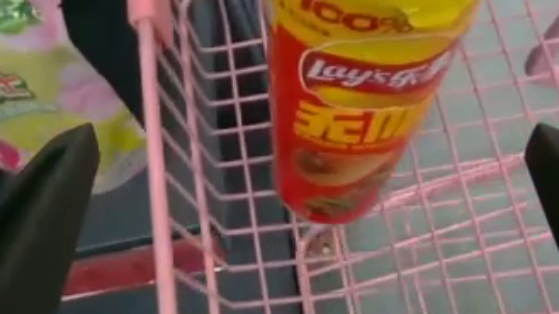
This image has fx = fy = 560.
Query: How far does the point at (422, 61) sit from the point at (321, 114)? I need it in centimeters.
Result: 4.4 centimeters
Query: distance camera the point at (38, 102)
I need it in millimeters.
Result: 361 millimeters
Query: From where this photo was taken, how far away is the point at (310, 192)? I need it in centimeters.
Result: 26.8 centimeters
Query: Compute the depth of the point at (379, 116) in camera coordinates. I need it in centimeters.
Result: 19.8 centimeters
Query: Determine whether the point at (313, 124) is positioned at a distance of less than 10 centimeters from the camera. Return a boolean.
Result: False
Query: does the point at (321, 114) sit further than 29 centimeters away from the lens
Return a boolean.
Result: False
